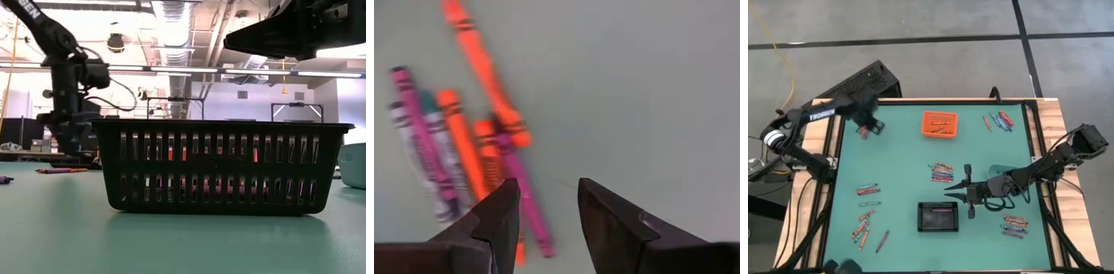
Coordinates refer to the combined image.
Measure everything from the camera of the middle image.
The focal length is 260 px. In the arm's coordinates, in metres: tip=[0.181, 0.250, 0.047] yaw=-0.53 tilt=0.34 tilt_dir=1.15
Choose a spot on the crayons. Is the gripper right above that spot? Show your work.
Crayons: at (462, 152)
Where the gripper would land: (546, 180)
Gap right in the picture ≈ -0.043 m
Gap up in the picture ≈ 0.016 m
Picture right, in the arm's axes = (cos(yaw), sin(yaw)) = (cos(-0.53), sin(-0.53)) = (0.863, -0.506)
Picture up, in the arm's axes = (-sin(yaw), cos(yaw)) = (0.506, 0.863)
Move = gap right × picture right + gap up × picture up = -0.043 × (0.863, -0.506) + 0.016 × (0.506, 0.863) = (-0.029, 0.036) m
Goal = tip + move = (0.181, 0.250) + (-0.029, 0.036) = (0.152, 0.286) m
Length of the move = √((-0.029)² + 0.036²) = 0.046 m
Lined up (within 0.02 m)? 0.046 ≥ 0.02, so no
